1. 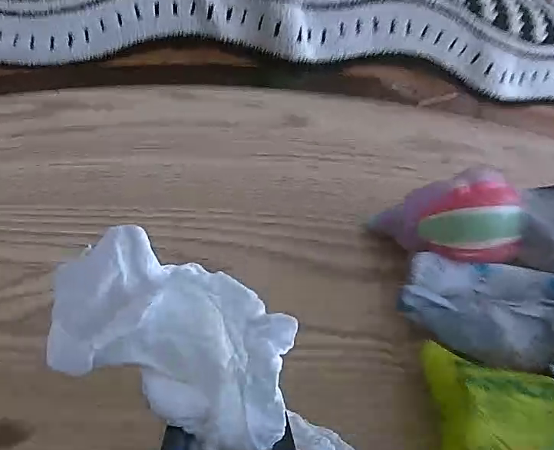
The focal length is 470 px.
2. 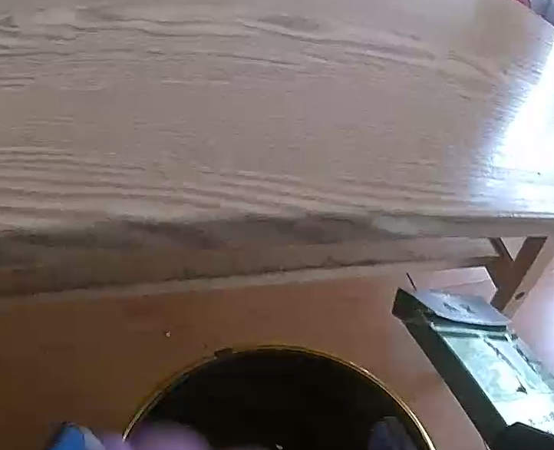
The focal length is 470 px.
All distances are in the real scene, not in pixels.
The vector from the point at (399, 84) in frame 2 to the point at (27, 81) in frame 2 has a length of 20.1cm.
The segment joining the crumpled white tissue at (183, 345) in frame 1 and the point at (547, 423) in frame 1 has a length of 12.9cm.
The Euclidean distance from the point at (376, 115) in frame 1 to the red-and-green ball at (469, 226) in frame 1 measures 18.6cm.
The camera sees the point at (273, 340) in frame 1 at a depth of 12.0cm.
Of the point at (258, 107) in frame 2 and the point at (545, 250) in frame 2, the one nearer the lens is the point at (258, 107) in frame 2.
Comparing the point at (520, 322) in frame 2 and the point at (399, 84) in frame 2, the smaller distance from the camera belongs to the point at (399, 84) in frame 2.
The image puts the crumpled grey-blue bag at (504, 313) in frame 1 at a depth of 19.4cm.
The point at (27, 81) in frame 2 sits 19.0cm from the camera.
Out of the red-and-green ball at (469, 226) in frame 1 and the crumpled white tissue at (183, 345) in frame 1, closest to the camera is the crumpled white tissue.
